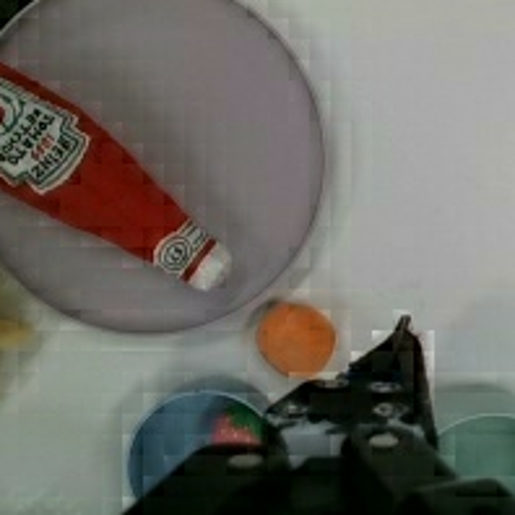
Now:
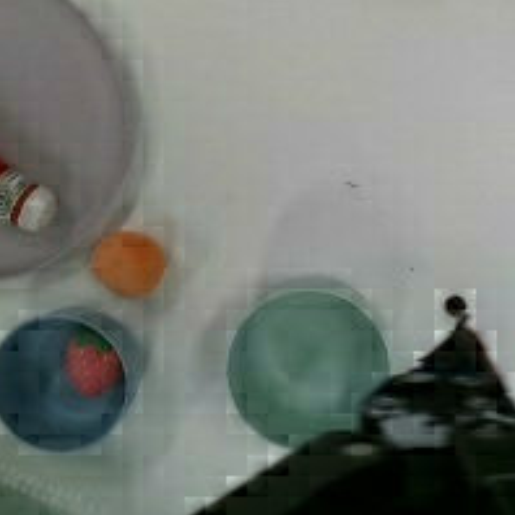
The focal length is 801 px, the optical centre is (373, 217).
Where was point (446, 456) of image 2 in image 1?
on the gripper
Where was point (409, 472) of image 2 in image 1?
on the gripper
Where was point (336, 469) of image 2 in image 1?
on the gripper
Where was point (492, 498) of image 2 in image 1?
on the gripper
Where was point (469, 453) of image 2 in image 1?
on the gripper
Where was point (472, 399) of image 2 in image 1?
on the gripper
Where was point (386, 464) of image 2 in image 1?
on the gripper
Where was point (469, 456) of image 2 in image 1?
on the gripper
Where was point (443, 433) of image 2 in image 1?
on the gripper
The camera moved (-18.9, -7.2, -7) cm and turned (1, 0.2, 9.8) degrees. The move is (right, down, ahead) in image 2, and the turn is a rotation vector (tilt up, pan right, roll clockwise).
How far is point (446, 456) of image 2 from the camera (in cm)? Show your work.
In image 1: it moves with the camera, so can't triangulate
Estimated depth ≈ 10.6 cm
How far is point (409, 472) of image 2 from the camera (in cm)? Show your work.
In image 1: it moves with the camera, so can't triangulate
Estimated depth ≈ 10.6 cm
